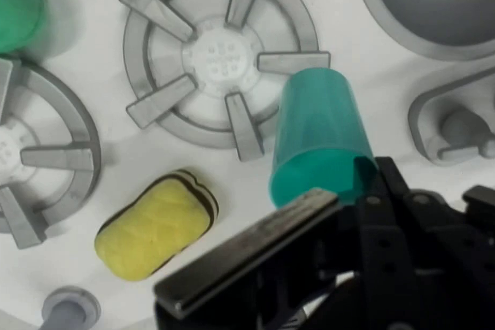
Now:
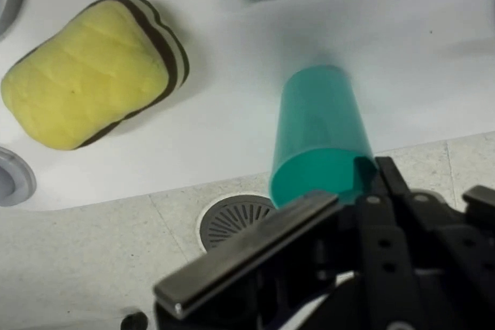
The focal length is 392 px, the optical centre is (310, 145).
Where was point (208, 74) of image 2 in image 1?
[228, 206]
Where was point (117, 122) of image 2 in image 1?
[175, 254]
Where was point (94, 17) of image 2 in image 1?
[161, 191]
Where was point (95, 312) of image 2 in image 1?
out of view
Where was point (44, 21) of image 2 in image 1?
[112, 192]
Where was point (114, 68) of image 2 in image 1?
[177, 221]
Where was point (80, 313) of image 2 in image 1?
out of view
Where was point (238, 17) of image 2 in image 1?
[245, 167]
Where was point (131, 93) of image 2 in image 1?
[188, 234]
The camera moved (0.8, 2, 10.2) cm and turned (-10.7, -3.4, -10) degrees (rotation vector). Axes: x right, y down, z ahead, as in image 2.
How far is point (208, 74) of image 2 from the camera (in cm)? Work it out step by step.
In image 1: (228, 206)
Lens distortion: small
Corrected for the turn = (228, 206) rotated by (10.7, 3.4, 10) degrees = (250, 120)
Parallax in y = 120 - 74 = 46 px
Pixels from centre = 120 - 145 = -25 px
Depth = (focal length * move down - pixels from centre * move ahead) / parallax = (392 * 2 - (-25) * 10.2) / 46 = (784 - (-255)) / 46 = 1039 / 46 = 22.6 cm
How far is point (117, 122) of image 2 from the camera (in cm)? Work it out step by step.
In image 1: (175, 254)
Lens distortion: small
Corrected for the turn = (175, 254) rotated by (10.7, 3.4, 10) degrees = (194, 156)
Parallax in x = 194 - 117 = 77 px
Pixels from centre = 194 - 310 = -116 px
Depth = (focal length * move right - pixels from centre * move ahead) / parallax = (392 * 0.8 - (-116) * 10.2) / 77 = (313.6 - (-1183.2)) / 77 = 1496.8 / 77 = 19.4 cm
